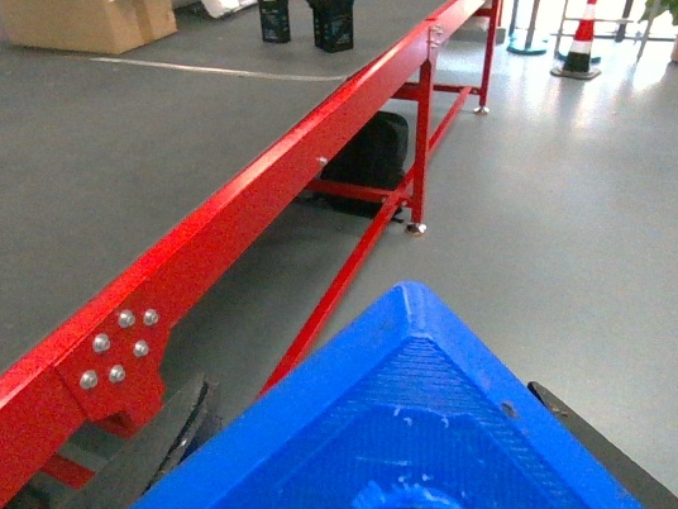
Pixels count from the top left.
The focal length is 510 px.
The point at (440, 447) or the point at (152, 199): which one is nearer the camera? the point at (440, 447)
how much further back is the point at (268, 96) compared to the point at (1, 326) 55.4 cm
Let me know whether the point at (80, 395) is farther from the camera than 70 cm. no
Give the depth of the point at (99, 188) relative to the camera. 78.7 cm
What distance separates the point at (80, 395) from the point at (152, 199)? 32.5 cm
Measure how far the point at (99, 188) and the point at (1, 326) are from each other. 31.2 cm
